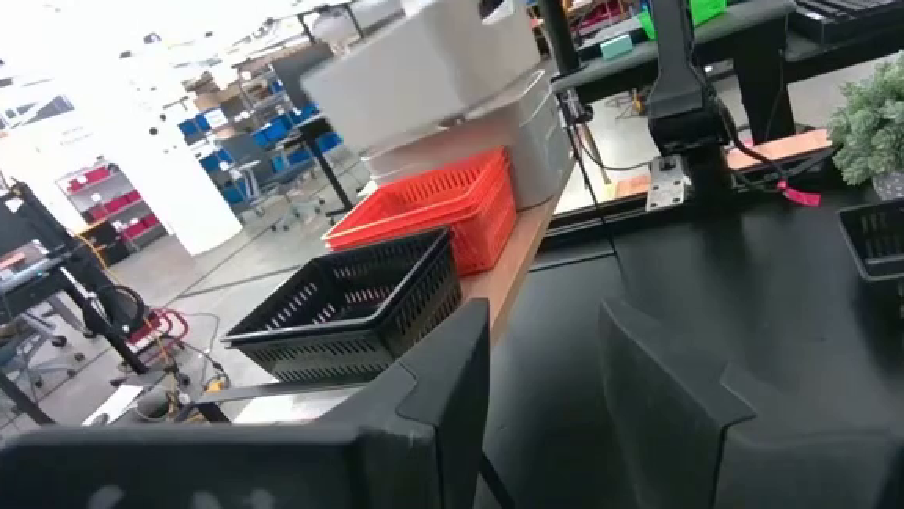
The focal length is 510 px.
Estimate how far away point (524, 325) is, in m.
0.60
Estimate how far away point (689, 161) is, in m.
0.65
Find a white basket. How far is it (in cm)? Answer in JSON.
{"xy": [437, 63], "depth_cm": 41.0}
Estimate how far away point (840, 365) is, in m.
0.38
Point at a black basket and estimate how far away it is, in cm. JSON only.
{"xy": [311, 333], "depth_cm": 32.7}
